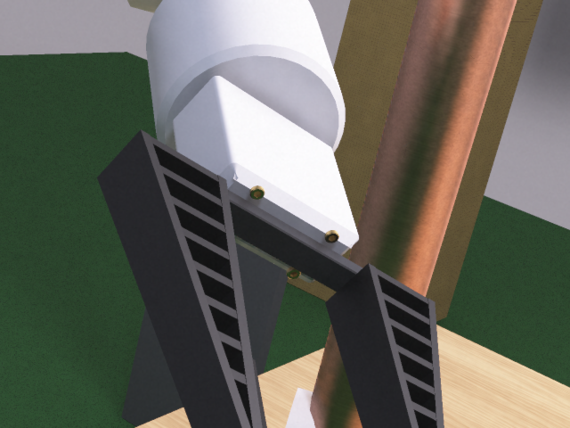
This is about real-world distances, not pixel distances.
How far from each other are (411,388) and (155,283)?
0.094 metres

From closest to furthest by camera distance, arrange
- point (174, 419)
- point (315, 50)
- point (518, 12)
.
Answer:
1. point (315, 50)
2. point (174, 419)
3. point (518, 12)

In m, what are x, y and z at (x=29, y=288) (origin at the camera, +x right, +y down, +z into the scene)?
(-0.735, 0.214, 3.419)

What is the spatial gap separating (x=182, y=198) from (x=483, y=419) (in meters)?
0.911

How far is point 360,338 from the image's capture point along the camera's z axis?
395 mm

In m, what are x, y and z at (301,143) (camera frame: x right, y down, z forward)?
(0.006, -0.026, 0.436)

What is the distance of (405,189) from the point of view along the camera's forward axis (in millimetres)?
612

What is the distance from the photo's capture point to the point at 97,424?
9.158 feet

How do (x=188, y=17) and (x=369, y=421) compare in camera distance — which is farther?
(x=188, y=17)

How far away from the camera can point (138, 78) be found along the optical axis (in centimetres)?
617.6

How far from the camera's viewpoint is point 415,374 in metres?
0.391

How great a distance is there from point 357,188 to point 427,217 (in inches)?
123.04

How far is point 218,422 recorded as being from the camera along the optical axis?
304 mm

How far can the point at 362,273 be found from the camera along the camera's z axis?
0.410 metres

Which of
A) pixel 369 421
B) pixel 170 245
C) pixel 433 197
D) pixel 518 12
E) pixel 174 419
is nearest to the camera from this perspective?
pixel 170 245

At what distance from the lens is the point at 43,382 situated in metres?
2.918

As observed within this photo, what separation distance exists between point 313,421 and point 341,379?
1.57 inches

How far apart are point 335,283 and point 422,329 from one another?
34mm

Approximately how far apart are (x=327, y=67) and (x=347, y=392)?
0.277 m

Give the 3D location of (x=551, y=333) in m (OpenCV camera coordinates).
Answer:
(0.917, 0.412, 4.082)

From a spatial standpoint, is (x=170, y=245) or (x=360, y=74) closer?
(x=170, y=245)

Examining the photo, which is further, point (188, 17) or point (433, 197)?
point (433, 197)

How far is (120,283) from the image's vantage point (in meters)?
3.605
